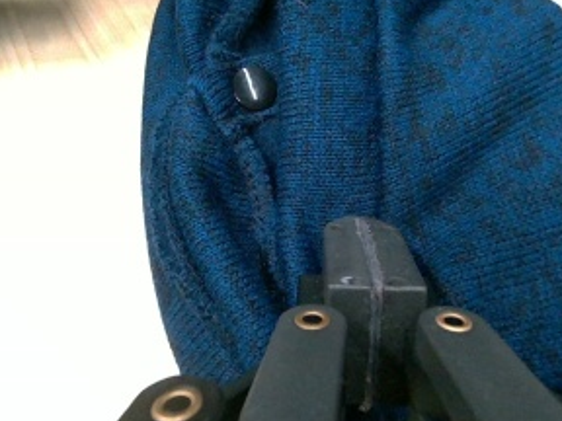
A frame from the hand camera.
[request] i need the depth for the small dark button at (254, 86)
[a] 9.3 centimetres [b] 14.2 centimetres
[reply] [b]
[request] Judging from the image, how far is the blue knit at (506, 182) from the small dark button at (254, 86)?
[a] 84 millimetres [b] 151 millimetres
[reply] [a]
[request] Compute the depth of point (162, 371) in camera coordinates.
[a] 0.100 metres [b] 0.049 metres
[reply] [a]
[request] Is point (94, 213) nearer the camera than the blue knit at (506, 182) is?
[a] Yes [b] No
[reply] [b]
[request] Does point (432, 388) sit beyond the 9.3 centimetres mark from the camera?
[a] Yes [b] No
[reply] [b]
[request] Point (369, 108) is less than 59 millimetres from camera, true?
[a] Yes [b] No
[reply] [b]
